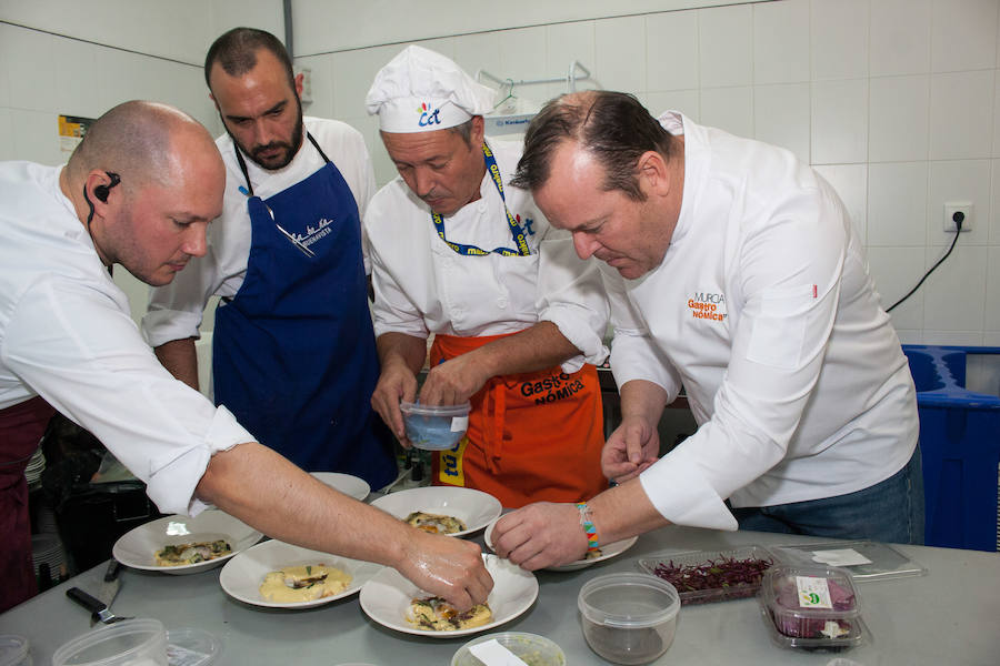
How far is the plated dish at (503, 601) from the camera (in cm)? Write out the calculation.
Edges: (362, 610), (538, 585)
Physical size ≈ 31.6 cm
Apparent size = sqrt((538 - 362)^2 + (610 - 585)^2) = 178 px
Focal length ≈ 740 px
Distance = focal length * physical size / apparent size = 740 * 31.6 / 178 = 131.4 cm
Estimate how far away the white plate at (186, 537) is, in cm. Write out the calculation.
Edges: (114, 560), (262, 534)
Physical size ≈ 32.5 cm
Apparent size = sqrt((262 - 114)^2 + (560 - 534)^2) = 150 px
Distance = focal length * physical size / apparent size = 740 * 32.5 / 150 = 160.3 cm
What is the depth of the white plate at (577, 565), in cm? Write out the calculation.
Edges: (484, 533), (626, 552)
Physical size ≈ 27.0 cm
Apparent size = sqrt((626 - 484)^2 + (552 - 533)^2) = 143 px
Distance = focal length * physical size / apparent size = 740 * 27.0 / 143 = 139.7 cm
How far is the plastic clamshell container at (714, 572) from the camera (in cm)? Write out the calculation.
Edges: (642, 570), (774, 559)
Physical size ≈ 24.5 cm
Apparent size = sqrt((774 - 642)^2 + (570 - 559)^2) = 132 px
Distance = focal length * physical size / apparent size = 740 * 24.5 / 132 = 137.3 cm
